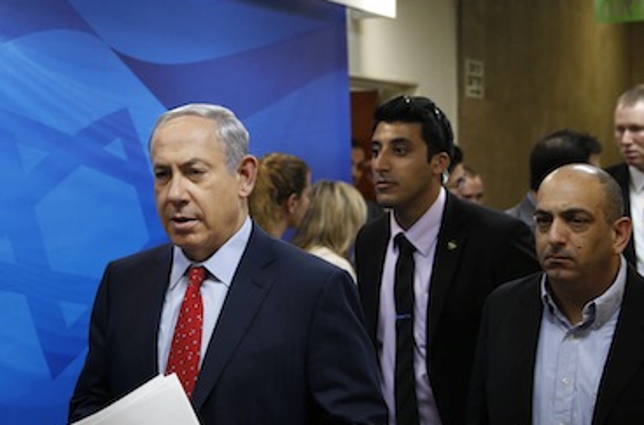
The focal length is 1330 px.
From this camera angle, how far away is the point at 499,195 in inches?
339

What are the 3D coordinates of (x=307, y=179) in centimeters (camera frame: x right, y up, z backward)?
(-6, 12, -501)

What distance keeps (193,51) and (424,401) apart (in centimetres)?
197

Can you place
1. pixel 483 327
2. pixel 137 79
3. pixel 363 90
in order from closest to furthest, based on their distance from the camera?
1. pixel 483 327
2. pixel 137 79
3. pixel 363 90

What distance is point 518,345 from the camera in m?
3.13

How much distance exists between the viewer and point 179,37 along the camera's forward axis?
5142mm

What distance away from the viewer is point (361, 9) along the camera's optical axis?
652 cm

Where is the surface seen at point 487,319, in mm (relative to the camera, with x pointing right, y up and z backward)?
(407, -263, -3286)

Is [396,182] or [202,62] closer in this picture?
[396,182]

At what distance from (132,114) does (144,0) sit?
0.45 meters

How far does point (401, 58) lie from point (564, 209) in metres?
4.54

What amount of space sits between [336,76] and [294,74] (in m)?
0.47

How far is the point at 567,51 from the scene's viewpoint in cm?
925

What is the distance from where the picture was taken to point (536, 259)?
13.4 feet

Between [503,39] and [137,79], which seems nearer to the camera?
[137,79]

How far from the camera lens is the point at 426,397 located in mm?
3897

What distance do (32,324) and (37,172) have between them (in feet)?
1.62

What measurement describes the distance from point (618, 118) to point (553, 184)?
247cm

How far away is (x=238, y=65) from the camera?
5.57 meters

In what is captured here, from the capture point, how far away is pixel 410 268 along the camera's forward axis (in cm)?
401

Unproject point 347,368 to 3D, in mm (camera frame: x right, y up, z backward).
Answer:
(53, -326, -2770)

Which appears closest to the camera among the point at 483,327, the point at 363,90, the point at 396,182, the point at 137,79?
the point at 483,327
